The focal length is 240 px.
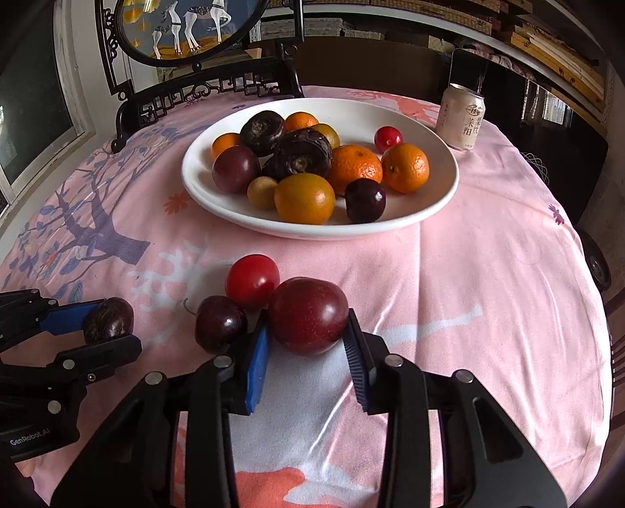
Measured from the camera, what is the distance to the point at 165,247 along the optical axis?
164 mm

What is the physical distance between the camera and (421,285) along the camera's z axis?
14.0 cm

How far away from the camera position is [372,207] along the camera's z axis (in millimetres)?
146

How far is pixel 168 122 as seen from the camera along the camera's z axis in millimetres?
361

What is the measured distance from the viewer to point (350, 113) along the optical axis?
0.899ft

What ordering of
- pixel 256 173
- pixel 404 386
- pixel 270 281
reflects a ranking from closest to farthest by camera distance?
pixel 404 386 → pixel 270 281 → pixel 256 173

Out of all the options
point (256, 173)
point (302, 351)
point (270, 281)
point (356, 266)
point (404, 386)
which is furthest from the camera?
point (256, 173)

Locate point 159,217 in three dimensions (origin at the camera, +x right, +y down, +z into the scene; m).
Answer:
(-0.135, -0.034, 0.185)

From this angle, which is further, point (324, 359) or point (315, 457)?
point (324, 359)

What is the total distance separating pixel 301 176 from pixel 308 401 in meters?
0.126

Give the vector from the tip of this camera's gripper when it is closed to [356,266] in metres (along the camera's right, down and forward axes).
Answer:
(0.028, -0.029, 0.021)

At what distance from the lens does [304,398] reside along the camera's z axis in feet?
0.337

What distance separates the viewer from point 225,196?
0.588ft

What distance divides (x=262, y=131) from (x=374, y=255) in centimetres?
13.7

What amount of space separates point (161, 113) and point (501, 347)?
0.618m

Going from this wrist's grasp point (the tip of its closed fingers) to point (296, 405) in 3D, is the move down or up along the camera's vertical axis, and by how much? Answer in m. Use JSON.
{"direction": "down", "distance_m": 0.037}

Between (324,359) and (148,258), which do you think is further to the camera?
(148,258)

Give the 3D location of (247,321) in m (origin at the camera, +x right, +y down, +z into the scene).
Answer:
(-0.032, 0.034, 0.119)

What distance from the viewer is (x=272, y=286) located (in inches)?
4.94

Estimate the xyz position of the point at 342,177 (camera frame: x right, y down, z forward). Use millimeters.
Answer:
(23, -54, 161)

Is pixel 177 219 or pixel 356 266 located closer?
pixel 356 266

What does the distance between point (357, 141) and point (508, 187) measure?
0.625ft

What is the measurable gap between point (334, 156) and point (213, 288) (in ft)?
0.403

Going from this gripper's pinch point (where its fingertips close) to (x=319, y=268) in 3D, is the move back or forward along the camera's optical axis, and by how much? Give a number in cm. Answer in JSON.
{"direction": "forward", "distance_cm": 2.1}

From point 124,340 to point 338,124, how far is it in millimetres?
308

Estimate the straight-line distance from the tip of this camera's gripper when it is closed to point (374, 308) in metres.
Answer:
0.037

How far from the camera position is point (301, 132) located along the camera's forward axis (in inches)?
5.67
